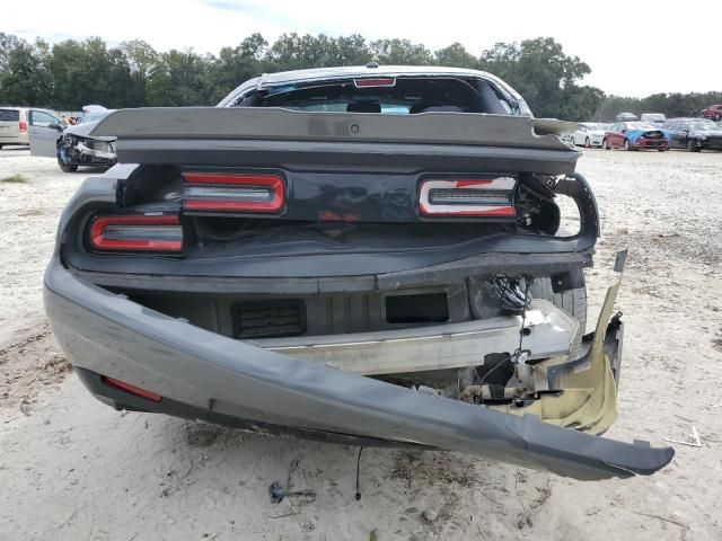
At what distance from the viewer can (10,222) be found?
744 centimetres

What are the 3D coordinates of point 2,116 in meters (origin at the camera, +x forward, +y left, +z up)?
(19.81, 13.44, 5.78)

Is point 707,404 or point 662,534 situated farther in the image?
point 707,404

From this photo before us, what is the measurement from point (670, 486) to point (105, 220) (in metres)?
2.55

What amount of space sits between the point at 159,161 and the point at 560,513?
204 centimetres

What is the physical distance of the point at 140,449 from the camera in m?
2.58

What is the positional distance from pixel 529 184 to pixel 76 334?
174 centimetres

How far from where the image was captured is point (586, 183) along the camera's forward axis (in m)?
2.15

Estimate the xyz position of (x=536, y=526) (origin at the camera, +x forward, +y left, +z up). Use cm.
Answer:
(206, -69, -100)

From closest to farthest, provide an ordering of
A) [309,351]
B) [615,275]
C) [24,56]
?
[309,351]
[615,275]
[24,56]

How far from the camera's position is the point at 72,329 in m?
1.72

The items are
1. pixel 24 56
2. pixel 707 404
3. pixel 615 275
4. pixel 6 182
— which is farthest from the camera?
pixel 24 56

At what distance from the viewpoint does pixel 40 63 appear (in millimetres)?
52281

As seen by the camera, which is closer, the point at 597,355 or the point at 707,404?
the point at 597,355

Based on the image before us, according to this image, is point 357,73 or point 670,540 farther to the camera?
point 357,73

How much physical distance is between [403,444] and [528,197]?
4.05 feet

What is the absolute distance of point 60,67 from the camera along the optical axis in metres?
52.1

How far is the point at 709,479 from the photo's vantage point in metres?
2.32

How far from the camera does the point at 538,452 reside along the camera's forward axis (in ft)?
4.26

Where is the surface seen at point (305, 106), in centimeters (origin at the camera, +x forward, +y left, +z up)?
(368, 39, 114)

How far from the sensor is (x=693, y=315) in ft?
13.5

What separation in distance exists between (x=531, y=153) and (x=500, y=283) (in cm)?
55

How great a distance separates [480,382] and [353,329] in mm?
549
